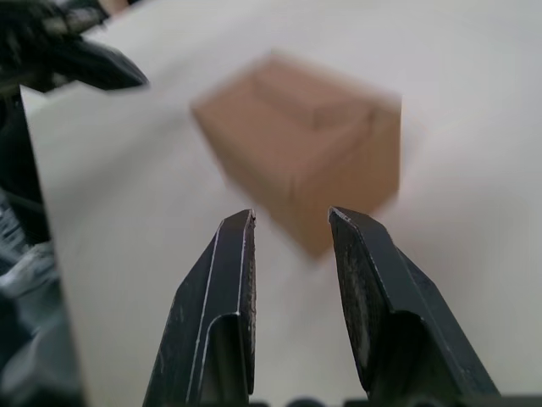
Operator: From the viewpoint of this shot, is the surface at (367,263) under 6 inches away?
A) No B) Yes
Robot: B
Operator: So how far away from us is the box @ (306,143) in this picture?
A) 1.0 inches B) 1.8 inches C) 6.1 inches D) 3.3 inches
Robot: C
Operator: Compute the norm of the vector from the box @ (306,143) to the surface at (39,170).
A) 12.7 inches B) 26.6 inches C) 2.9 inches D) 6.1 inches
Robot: A
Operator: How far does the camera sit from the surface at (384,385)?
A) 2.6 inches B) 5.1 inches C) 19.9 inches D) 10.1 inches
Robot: A
